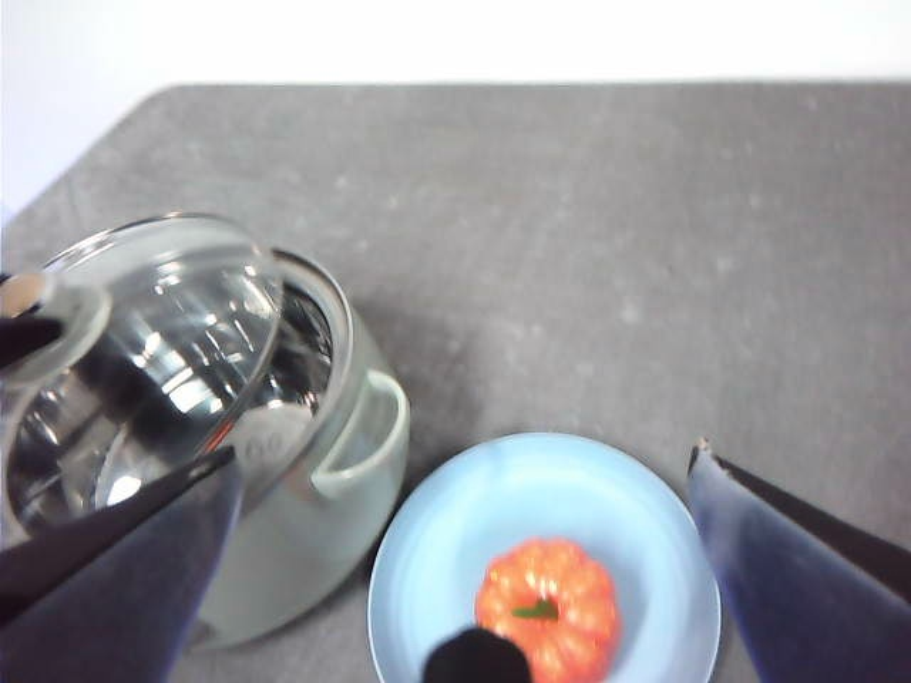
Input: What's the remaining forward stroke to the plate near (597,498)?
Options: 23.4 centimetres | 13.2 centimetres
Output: 23.4 centimetres
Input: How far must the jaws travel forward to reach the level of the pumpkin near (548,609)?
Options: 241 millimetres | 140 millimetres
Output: 140 millimetres
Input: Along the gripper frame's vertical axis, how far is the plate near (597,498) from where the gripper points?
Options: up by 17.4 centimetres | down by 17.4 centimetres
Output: down by 17.4 centimetres
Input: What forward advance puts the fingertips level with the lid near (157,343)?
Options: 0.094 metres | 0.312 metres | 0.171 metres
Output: 0.312 metres
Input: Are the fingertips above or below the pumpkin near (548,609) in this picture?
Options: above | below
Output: above
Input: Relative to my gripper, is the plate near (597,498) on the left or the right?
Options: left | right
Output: right
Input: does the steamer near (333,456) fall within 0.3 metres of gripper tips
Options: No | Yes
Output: Yes
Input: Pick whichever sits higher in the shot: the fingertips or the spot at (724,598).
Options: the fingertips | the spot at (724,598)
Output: the fingertips
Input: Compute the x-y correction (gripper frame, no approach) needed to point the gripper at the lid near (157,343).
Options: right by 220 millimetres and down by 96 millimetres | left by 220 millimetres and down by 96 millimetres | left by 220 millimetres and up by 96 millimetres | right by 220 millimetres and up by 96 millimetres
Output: left by 220 millimetres and down by 96 millimetres
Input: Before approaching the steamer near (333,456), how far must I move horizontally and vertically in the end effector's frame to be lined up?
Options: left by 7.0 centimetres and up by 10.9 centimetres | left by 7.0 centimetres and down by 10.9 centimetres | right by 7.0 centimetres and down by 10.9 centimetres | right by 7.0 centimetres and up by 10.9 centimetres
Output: left by 7.0 centimetres and down by 10.9 centimetres
